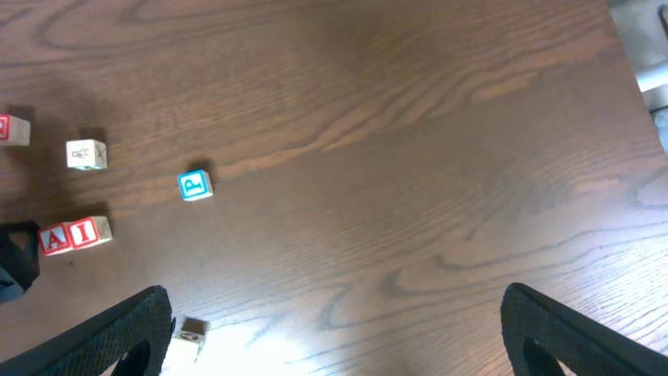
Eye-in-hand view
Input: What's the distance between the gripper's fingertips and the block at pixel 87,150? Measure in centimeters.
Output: ~41.7 cm
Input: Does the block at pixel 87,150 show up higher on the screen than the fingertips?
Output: yes
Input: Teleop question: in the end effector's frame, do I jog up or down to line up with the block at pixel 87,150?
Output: down
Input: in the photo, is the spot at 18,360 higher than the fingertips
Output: no
